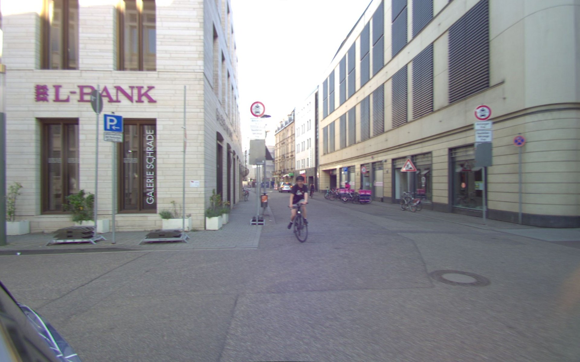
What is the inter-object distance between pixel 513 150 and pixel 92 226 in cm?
1522

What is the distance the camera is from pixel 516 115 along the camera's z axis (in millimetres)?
11904

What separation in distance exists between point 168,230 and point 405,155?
1747 centimetres

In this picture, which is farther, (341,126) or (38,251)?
(341,126)

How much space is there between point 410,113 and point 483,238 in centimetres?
1435

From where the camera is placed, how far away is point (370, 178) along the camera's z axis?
3038 centimetres

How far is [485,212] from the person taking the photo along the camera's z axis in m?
13.8

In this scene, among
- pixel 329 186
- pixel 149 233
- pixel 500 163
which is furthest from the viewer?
pixel 329 186

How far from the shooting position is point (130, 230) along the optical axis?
9560 millimetres

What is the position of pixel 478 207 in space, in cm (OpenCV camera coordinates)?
(937, 133, 1462)

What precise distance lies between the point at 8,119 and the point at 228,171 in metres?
9.82

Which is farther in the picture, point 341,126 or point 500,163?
point 341,126

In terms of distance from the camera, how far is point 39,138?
31.5ft

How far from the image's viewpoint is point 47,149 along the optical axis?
9.83 m

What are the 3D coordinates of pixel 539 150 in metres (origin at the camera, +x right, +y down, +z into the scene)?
(9.19, -1.04, 10.89)

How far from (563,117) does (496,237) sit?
19.1ft

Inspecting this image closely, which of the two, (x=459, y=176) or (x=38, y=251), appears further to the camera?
(x=459, y=176)

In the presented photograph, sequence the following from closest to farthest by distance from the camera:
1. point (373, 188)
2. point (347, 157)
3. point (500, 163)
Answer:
point (500, 163)
point (373, 188)
point (347, 157)

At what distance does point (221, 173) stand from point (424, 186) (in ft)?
42.4

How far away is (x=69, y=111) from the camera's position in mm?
9501

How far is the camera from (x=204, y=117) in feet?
32.1

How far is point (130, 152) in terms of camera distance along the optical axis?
13445mm

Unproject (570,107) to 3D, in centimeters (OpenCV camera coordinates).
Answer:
(982, -243, 1038)
